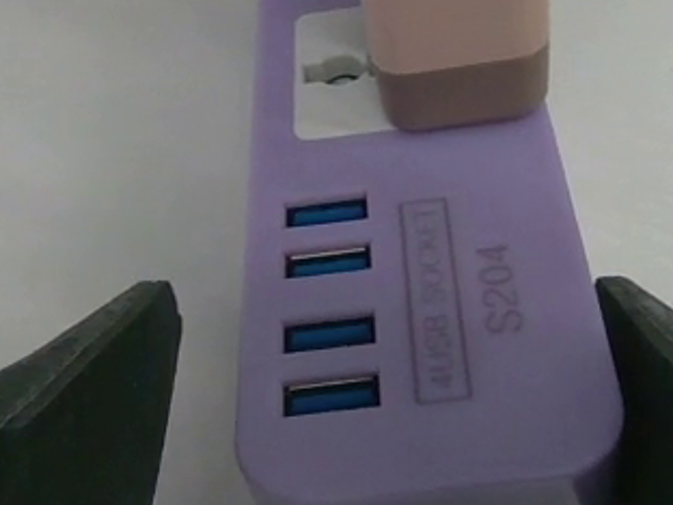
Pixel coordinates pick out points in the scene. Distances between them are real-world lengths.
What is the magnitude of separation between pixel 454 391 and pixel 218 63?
0.14 metres

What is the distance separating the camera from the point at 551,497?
0.368 feet

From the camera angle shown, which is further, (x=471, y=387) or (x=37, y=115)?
(x=37, y=115)

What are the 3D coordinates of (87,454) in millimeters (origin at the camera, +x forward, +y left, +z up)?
(103, 26, -21)

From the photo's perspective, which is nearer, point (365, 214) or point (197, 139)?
point (365, 214)

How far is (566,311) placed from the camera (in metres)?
0.12

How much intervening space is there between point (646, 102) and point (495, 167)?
0.10 metres

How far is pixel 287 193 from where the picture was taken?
14.1cm

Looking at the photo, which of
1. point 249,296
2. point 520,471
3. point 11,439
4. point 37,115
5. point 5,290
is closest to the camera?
point 11,439

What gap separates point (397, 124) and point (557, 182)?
26 mm

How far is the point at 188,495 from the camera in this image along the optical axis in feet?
0.63

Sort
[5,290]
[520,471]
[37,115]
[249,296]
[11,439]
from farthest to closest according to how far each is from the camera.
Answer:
[37,115]
[5,290]
[249,296]
[520,471]
[11,439]

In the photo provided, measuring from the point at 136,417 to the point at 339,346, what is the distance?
0.03 meters

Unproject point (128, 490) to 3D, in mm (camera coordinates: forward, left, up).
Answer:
(119, 25, -29)

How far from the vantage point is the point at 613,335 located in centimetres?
12.7

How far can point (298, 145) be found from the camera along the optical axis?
14.6 cm

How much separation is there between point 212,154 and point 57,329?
0.05 metres

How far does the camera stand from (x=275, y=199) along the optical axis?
0.14 m

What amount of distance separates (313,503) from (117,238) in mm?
121

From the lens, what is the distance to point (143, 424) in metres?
0.13

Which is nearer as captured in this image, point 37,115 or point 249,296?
point 249,296

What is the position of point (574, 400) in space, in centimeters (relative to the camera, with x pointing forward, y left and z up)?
(11.4, -2.9, -1.8)

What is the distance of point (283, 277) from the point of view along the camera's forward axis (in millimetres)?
132
